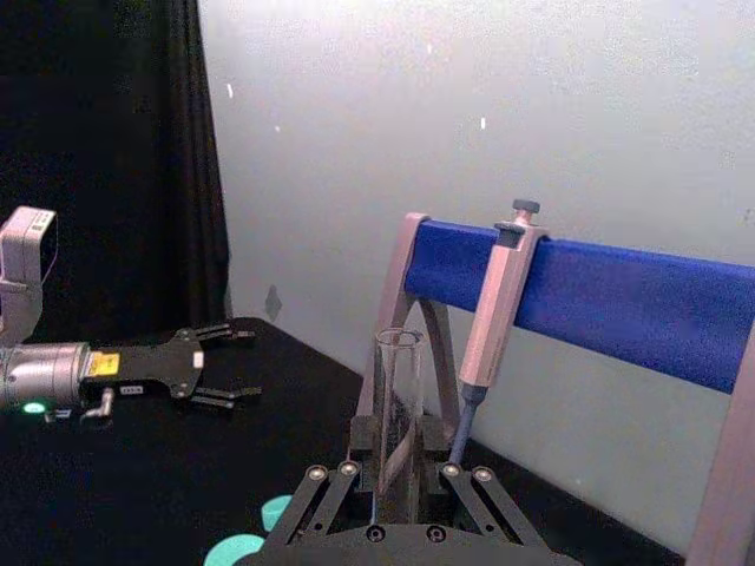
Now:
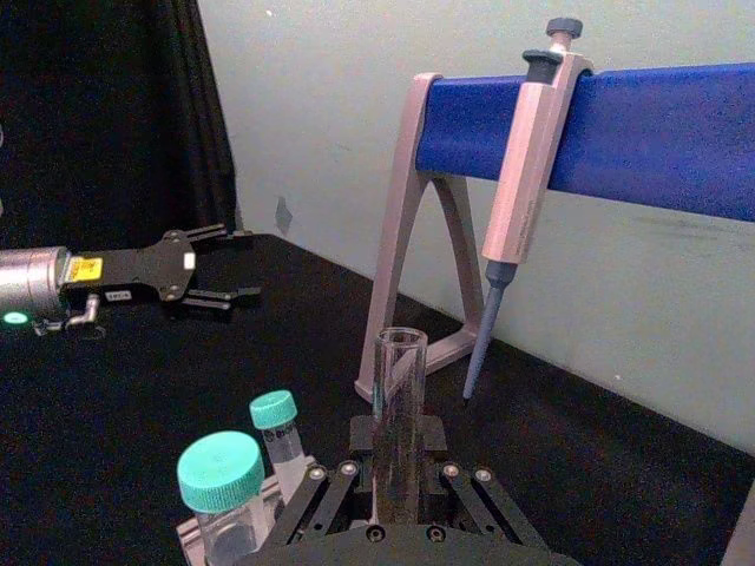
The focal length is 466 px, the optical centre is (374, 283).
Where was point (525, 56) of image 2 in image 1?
[497, 226]
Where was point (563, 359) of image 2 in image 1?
[530, 462]
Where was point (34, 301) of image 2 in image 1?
[56, 393]
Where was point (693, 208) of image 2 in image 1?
[624, 357]
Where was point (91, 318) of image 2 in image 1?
[106, 412]
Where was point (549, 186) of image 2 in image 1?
[514, 324]
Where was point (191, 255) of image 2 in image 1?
[200, 354]
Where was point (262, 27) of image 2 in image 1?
[270, 139]
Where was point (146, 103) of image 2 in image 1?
[154, 191]
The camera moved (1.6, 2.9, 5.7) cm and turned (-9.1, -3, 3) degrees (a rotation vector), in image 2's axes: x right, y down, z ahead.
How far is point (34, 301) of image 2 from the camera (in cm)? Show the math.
Match in image 1: (56, 393)
Lens distortion: small
Without the rotation = (56, 393) rotated by (9.1, 3, -3) degrees = (102, 330)
Shift in x = 102 − 34 = 68 px
Pixels from centre = 102 − 374 = -272 px
Depth = (focal length × move right − pixels from centre × move ahead) / shift = (466 × 1.6 − (-272) × 5.7) / 68 = (745.6 − (-1550.4)) / 68 = 2296 / 68 = 33.8 cm
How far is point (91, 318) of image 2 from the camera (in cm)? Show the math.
Match in image 1: (106, 412)
Lens distortion: small
Without the rotation = (106, 412) rotated by (9.1, 3, -3) degrees = (150, 345)
Shift in x = 150 − 91 = 59 px
Pixels from centre = 150 − 374 = -224 px
Depth = (focal length × move right − pixels from centre × move ahead) / shift = (466 × 1.6 − (-224) × 5.7) / 59 = (745.6 − (-1276.8)) / 59 = 2022.4 / 59 = 34.3 cm
